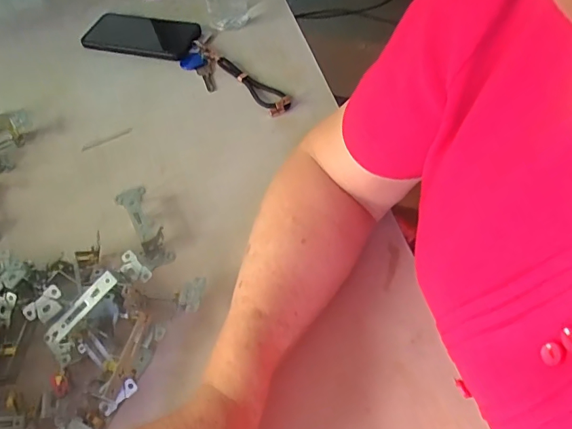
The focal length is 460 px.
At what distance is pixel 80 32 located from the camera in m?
0.689

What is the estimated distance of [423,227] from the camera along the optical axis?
318 mm

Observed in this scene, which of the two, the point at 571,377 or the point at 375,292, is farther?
the point at 375,292

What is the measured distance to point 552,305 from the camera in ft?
0.799

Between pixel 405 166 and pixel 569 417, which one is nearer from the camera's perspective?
pixel 569 417

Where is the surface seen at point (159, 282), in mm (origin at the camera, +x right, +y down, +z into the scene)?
(-118, 63, 421)

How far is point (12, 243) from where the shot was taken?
1.487 feet

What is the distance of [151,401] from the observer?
353 mm

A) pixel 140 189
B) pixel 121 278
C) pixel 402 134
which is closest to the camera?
pixel 402 134

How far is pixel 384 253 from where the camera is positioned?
0.433 metres

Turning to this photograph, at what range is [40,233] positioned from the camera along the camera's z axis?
18.08 inches

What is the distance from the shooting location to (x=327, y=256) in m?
0.375

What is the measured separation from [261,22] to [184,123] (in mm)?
230

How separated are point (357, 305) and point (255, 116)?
271 mm

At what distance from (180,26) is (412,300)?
504 mm

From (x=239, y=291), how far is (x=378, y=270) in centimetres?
13.9

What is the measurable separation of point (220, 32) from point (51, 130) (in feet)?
0.911

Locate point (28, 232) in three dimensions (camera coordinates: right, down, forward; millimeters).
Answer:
(-266, 19, 458)

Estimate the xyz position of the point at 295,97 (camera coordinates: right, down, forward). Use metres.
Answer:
(0.011, -0.145, 0.569)

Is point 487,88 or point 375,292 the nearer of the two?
point 487,88

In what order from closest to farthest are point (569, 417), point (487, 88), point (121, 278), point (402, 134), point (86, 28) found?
1. point (569, 417)
2. point (487, 88)
3. point (402, 134)
4. point (121, 278)
5. point (86, 28)

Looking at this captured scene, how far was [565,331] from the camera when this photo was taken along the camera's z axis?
241 mm

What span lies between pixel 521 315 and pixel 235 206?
0.296 metres
